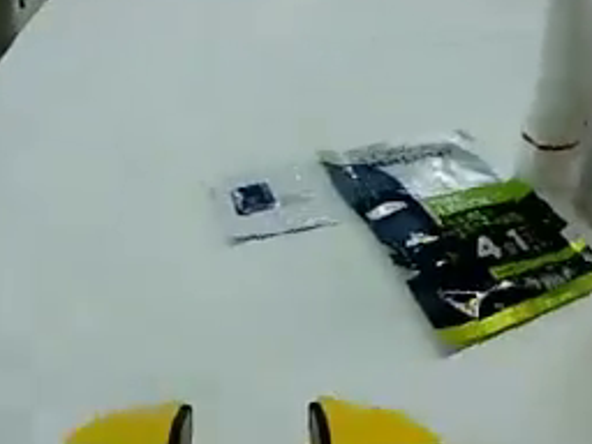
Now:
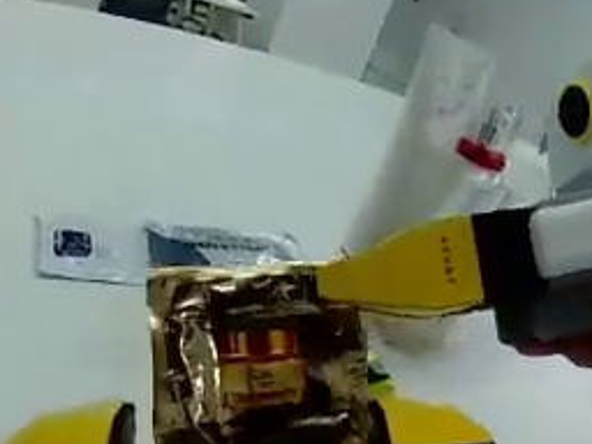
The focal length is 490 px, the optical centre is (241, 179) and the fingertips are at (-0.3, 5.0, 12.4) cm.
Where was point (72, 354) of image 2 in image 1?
[294, 306]
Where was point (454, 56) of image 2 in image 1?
out of view
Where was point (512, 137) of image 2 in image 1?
out of view
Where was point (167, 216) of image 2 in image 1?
[336, 143]
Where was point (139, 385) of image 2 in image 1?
[374, 317]
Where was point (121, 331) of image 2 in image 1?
[340, 274]
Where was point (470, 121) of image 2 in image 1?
out of view
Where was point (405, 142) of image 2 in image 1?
[562, 10]
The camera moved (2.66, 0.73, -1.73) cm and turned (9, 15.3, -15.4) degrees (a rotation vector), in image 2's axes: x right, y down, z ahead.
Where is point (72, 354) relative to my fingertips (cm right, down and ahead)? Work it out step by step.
Match in image 1: (294, 306)
Lens distortion: too large to triangulate
Estimated depth ≈ 20.6 cm
Right of the camera ≈ -7.8 cm
Down from the camera ≈ 8.1 cm
From the fingertips = (right, down, depth) − fingertips = (-7.8, 8.1, 20.6) − (-0.3, 5.0, 12.4) = (-7.5, 3.1, 8.2) cm
Is that point where the fingertips would close? no
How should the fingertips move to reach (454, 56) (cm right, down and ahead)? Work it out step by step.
Match in image 1: out of view, so can't triangulate
Estimated depth ≈ 25.4 cm
Right of the camera ≈ 12.1 cm
Down from the camera ≈ -7.0 cm
From the fingertips = (right, down, depth) − fingertips = (12.1, -7.0, 25.4) − (-0.3, 5.0, 12.4) = (12.4, -12.0, 13.0) cm
Is that point where the fingertips would close? no
